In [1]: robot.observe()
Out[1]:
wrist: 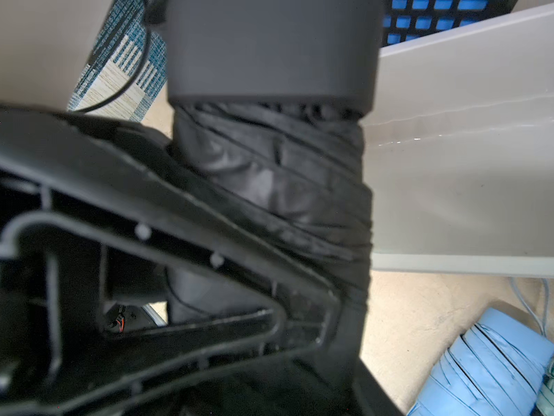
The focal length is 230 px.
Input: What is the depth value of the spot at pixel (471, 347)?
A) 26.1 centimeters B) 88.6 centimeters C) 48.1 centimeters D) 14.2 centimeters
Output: A
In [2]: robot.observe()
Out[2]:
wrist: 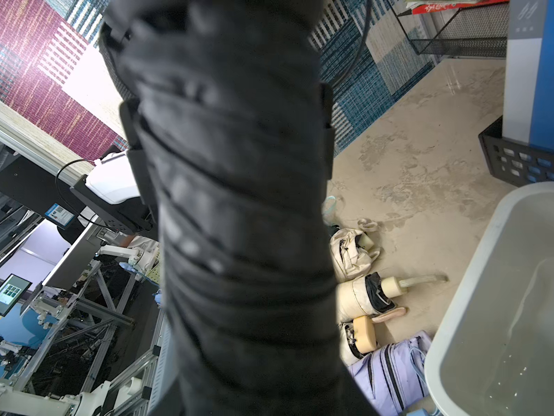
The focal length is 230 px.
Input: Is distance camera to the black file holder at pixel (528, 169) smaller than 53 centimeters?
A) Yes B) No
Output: A
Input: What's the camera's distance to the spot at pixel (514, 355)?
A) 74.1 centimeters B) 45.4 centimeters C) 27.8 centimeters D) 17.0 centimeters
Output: C
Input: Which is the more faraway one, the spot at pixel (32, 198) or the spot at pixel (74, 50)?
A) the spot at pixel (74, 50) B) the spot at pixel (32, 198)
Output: B
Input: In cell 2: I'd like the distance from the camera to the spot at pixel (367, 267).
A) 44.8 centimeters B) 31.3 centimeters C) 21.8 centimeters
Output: A
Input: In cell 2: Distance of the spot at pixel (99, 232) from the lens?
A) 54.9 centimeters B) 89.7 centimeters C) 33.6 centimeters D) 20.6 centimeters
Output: B
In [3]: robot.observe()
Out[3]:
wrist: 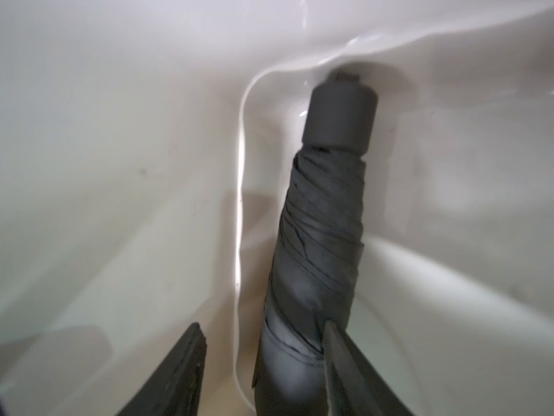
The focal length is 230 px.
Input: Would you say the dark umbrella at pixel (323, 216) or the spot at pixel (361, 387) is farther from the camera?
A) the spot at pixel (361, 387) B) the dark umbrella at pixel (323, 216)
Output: B
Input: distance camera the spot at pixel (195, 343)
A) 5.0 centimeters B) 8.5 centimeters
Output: B
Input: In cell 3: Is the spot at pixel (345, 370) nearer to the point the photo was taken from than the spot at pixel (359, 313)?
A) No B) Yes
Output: B
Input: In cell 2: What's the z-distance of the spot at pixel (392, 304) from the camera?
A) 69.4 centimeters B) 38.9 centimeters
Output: B
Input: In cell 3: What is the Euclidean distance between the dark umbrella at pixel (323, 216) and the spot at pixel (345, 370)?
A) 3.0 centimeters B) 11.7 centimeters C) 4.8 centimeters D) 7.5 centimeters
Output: C
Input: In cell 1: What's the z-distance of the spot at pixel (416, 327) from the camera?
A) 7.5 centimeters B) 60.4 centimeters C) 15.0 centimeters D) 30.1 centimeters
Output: D
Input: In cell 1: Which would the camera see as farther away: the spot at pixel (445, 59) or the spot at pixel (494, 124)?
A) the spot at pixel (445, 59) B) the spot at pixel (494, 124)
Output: B
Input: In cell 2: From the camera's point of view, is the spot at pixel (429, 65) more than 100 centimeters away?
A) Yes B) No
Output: B
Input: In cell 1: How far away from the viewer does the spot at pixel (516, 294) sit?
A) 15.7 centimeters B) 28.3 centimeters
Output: B
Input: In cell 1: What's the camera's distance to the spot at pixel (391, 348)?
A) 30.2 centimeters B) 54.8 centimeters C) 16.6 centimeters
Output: A
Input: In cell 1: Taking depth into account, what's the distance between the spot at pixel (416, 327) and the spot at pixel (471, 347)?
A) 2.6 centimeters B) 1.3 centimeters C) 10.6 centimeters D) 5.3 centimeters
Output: D
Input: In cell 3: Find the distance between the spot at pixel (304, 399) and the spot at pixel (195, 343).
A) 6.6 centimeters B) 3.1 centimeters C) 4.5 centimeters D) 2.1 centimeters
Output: C
